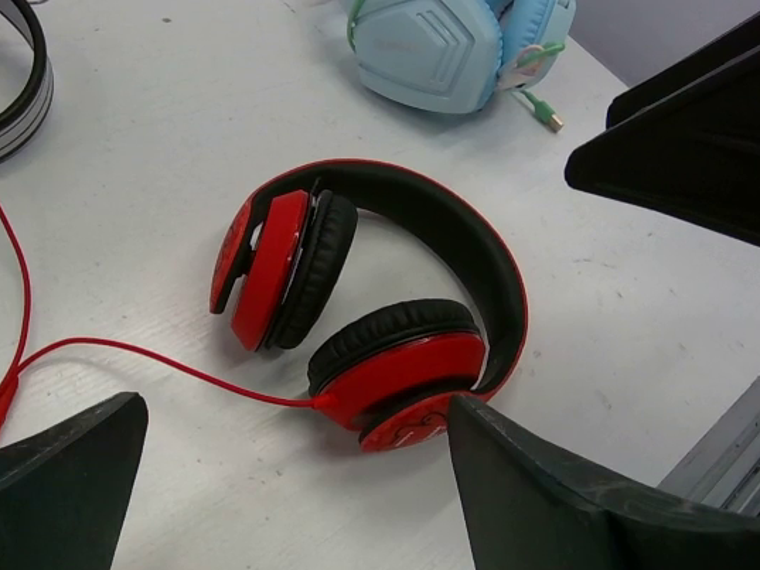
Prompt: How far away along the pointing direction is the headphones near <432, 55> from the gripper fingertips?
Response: The headphones near <432, 55> is 32.7 cm ahead.

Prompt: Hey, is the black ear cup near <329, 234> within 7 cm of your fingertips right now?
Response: no

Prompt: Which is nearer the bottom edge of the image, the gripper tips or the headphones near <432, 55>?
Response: The gripper tips are nearer the bottom of the image than the headphones near <432, 55>.

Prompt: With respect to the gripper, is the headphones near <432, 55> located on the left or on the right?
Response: The answer is right.

